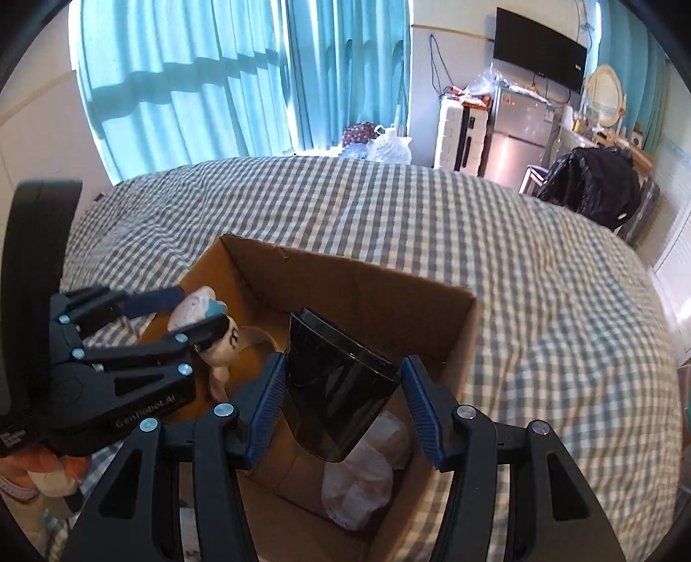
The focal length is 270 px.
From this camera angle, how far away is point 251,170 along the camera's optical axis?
0.455 meters

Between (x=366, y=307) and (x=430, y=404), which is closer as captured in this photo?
(x=430, y=404)

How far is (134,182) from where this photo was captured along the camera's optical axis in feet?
1.843

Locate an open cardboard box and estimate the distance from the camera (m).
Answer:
[367, 298], 0.195 m

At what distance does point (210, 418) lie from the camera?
66 millimetres

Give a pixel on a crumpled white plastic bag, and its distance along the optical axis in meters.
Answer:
[367,471], 0.152 meters

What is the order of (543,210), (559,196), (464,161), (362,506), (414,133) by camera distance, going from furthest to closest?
(414,133), (464,161), (559,196), (543,210), (362,506)

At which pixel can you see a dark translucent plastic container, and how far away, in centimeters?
(337, 389), 10.8 centimeters

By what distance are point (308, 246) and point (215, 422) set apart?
28.4 centimetres

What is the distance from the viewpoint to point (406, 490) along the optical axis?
0.131 metres

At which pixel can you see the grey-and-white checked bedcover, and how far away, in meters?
(540, 311), 0.256 meters

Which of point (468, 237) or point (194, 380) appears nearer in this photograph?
point (194, 380)

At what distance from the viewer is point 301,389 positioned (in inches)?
4.53

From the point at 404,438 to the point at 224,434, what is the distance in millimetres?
149

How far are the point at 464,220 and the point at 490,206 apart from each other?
0.250ft

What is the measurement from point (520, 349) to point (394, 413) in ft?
0.491

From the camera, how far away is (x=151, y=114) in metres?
0.676

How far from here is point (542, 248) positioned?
0.315 metres

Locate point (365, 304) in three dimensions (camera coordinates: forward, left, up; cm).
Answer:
(20.1, -1.5, -1.1)

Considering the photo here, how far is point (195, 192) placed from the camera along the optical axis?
44.5 cm

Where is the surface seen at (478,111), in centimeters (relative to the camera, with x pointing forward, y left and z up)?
(111.9, -75.2, 101.4)
